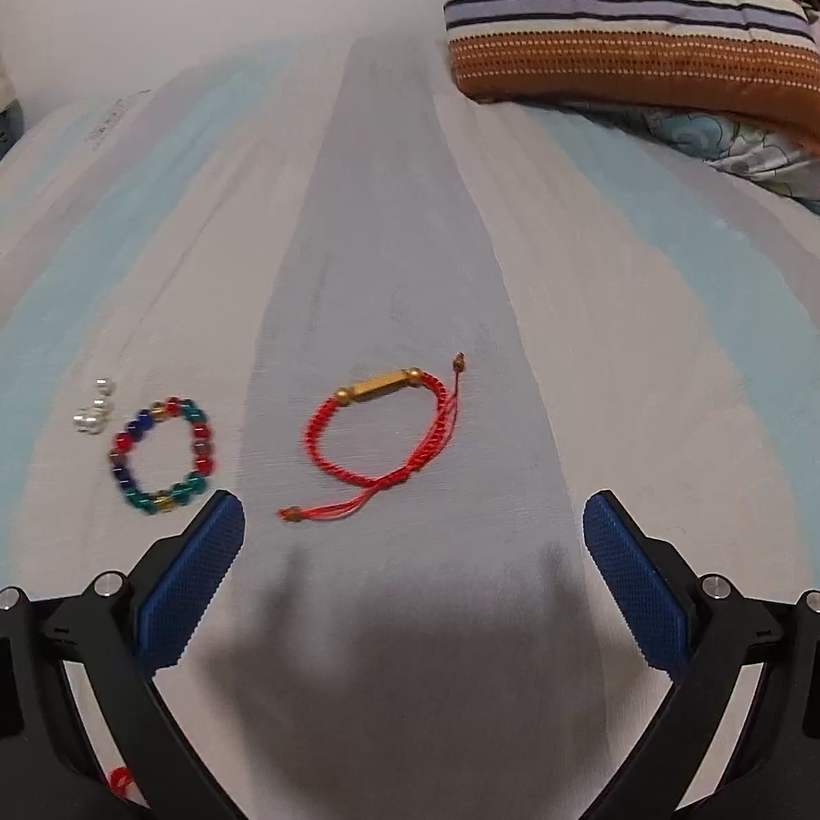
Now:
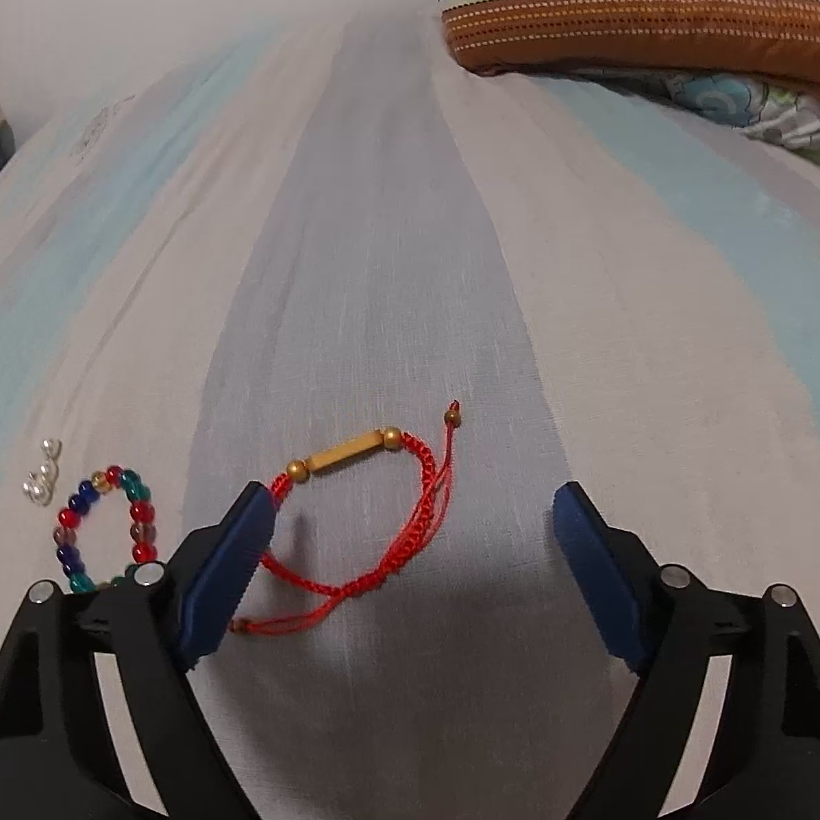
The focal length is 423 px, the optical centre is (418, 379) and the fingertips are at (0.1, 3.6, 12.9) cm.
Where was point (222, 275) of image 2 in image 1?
[265, 255]
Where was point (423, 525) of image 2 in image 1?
[437, 436]
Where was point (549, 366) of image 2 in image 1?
[531, 339]
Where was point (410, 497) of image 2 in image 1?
[428, 417]
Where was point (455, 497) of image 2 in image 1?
[461, 418]
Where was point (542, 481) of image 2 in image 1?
[526, 414]
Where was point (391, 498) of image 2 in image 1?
[414, 417]
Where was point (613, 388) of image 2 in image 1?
[579, 357]
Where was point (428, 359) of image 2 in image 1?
[440, 325]
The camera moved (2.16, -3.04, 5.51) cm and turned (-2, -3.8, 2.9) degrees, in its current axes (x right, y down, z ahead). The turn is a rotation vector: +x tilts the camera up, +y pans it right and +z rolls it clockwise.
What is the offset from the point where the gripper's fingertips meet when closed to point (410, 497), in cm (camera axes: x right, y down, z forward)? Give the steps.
In image 1: (428, 417)
Lens distortion: small
Corrected for the turn = (428, 417) rotated by (2, 3.8, -2.9) degrees = (458, 401)
Disparity in y = 401 - 497 = -96 px
Pixels from centre = 401 - 379 = 22 px
Depth = (focal length · move down - pixels from centre · move ahead) / disparity = (423 · (-3.04) - 22 · 5.51) / (-96) = (-1285.92 - 121.22) / (-96) = -1407.14 / (-96) = 14.7 cm
Right of the camera = (x - centre x) · depth / focal length = (410 - 418) · 14.7 / 423 = -0.3 cm
Down from the camera = (y - centre y) · depth / focal length = (497 - 379) · 14.7 / 423 = 4.1 cm
Offset = (right, down, depth) - fingertips = (-0.3, 4.1, 14.7) - (0.1, 3.6, 12.9) = (-0.4, 0.5, 1.8) cm
Would closing now pinch that exact spot? no
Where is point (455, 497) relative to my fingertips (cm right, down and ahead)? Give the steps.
In image 1: (461, 418)
Lens distortion: small
Corrected for the turn = (461, 418) rotated by (2, 3.8, -2.9) degrees = (491, 400)
Disparity in y = 400 - 497 = -97 px
Pixels from centre = 400 - 379 = 21 px
Depth = (focal length · move down - pixels from centre · move ahead) / disparity = (423 · (-3.04) - 21 · 5.51) / (-97) = (-1285.92 - 115.71) / (-97) = -1401.63 / (-97) = 14.4 cm
Right of the camera ≈ 1.3 cm
Down from the camera ≈ 4.2 cm
Offset = (right, down, depth) - fingertips = (1.3, 4.2, 14.4) - (0.1, 3.6, 12.9) = (1.2, 0.6, 1.5) cm
Would closing now pinch that exact spot? maybe
